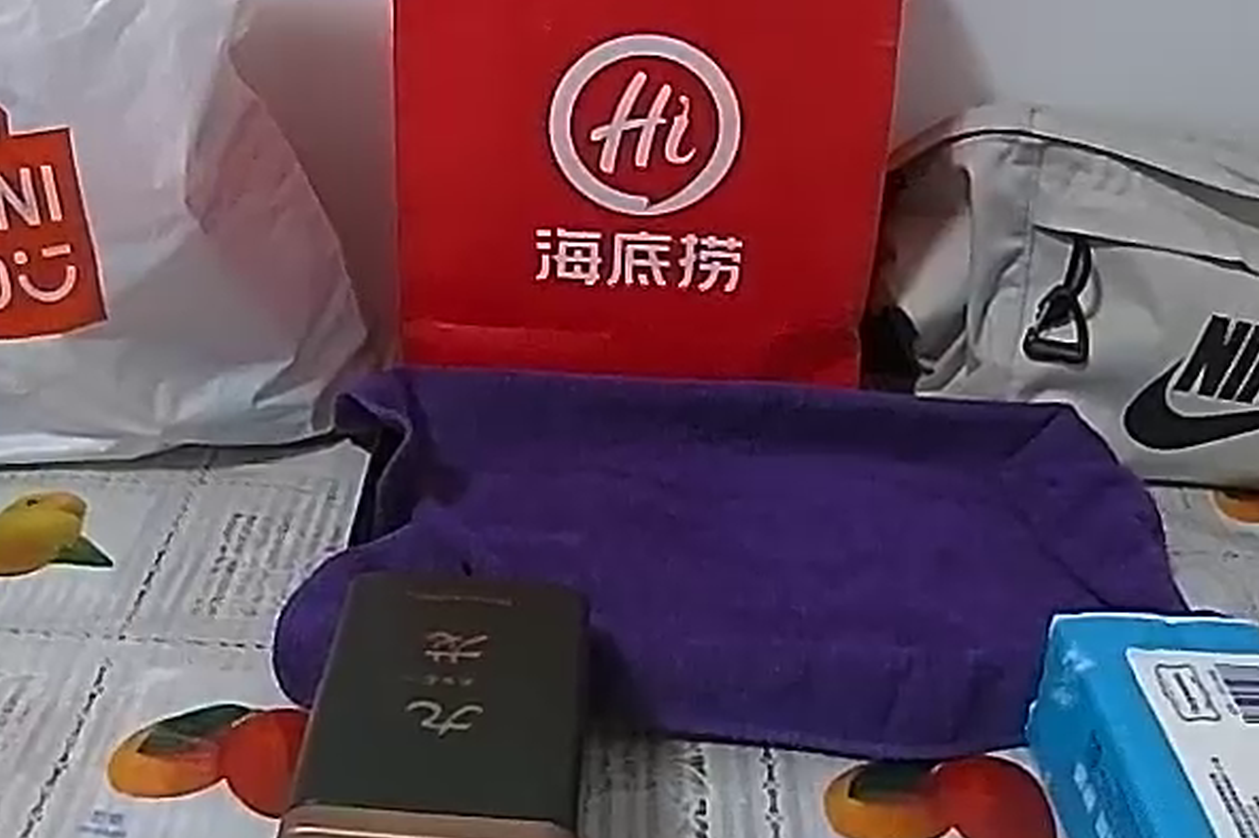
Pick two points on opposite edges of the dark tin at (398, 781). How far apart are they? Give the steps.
True size ≈ 7.6 cm
Opposite edges: (297, 774), (579, 796)
Size in the image = √((579 − 297)² + (796 − 774)²) = 283 px
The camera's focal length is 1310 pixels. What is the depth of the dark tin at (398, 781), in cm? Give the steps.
Depth = focal length × true size ÷ size in the image = 1310 × 7.6 ÷ 283 = 35.2 cm
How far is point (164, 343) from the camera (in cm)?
53.3
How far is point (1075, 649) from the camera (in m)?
0.42
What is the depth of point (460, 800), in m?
0.34
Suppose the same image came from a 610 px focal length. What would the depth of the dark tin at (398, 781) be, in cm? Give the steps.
Depth = focal length × true size ÷ size in the image = 610 × 7.6 ÷ 283 = 16.4 cm
